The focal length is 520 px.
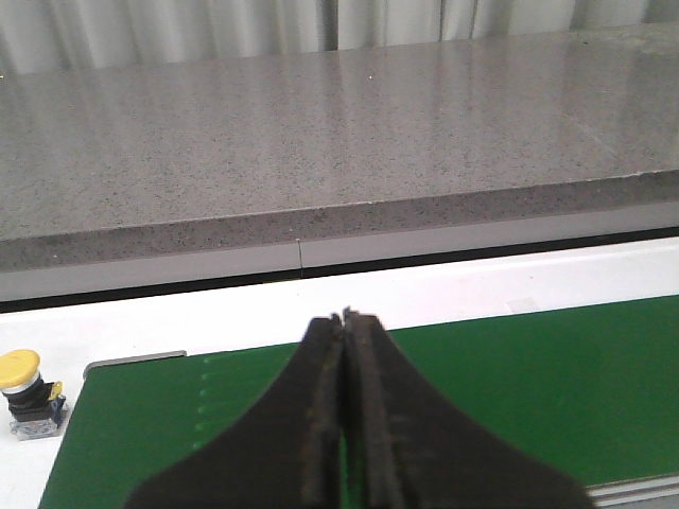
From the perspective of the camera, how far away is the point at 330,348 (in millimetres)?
103

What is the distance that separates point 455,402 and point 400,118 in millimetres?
471

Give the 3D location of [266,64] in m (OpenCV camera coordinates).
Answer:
(-0.144, -0.326, 1.021)

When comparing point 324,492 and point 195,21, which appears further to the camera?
point 195,21

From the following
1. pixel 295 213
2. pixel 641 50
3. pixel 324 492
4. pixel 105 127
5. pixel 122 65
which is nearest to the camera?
pixel 324 492

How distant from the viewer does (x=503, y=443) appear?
7.0 cm

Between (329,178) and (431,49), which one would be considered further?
(431,49)

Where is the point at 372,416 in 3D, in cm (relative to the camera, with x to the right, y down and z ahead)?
(0.5, 2.8, 7.9)

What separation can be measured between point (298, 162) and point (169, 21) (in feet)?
1.902

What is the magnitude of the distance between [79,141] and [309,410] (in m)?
0.758

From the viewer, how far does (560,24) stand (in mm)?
1123

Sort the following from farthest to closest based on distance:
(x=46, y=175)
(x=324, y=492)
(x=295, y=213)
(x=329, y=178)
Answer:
(x=46, y=175) > (x=329, y=178) > (x=295, y=213) > (x=324, y=492)

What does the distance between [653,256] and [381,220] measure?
0.319m

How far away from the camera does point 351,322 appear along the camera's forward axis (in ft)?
0.375

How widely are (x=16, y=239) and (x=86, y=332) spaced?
116 mm

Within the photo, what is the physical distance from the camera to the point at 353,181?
589 mm

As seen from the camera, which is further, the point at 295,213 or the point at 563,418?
the point at 295,213

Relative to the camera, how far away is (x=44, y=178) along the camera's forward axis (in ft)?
2.089

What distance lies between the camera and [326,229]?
0.564m

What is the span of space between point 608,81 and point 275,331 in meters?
0.667

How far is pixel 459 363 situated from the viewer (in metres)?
0.396

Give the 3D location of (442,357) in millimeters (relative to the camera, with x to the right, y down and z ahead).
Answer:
(79, 98, 401)

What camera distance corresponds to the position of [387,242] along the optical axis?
23.41 inches
